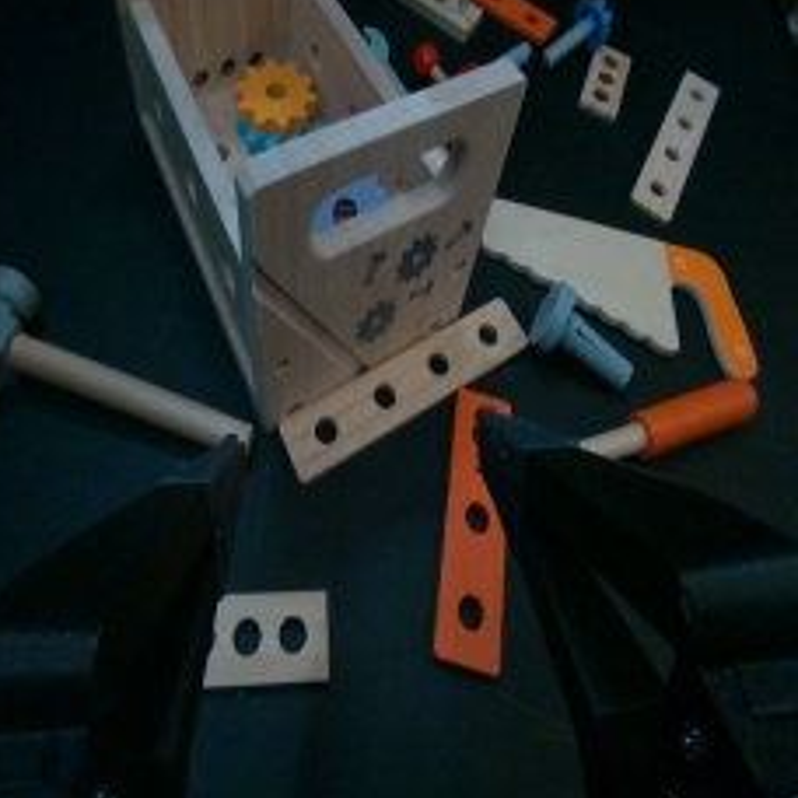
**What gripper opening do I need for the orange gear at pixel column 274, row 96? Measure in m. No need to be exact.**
I'd say 0.05 m.

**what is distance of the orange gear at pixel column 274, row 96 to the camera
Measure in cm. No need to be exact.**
Looks like 36 cm.

